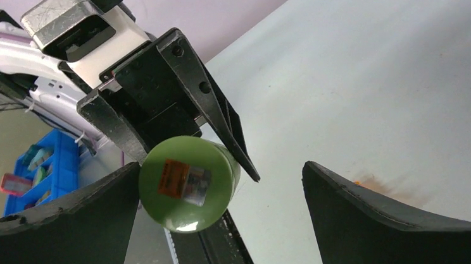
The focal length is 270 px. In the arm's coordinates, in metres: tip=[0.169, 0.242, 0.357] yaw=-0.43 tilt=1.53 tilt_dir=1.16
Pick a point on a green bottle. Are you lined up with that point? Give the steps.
Green bottle: pixel (190, 168)
Going straight down, the gripper lands at: (222, 165)
Gap right in the image ≈ -0.009 m
Gap up in the image ≈ -0.007 m
Image right, in the arm's axes = (cos(yaw), sin(yaw)) = (cos(-0.43), sin(-0.43)) = (0.909, -0.417)
Image up, in the arm's axes = (-sin(yaw), cos(yaw)) = (0.417, 0.909)
Move = gap right × image right + gap up × image up = -0.009 × (0.909, -0.417) + (-0.007) × (0.417, 0.909) = (-0.011, -0.003) m
Target = tip + move = (0.169, 0.242) + (-0.011, -0.003) = (0.158, 0.239) m
Length of the move = √((-0.011)² + (-0.003)²) = 0.011 m
Lined up (within 0.02 m)? 0.011 < 0.02, so yes
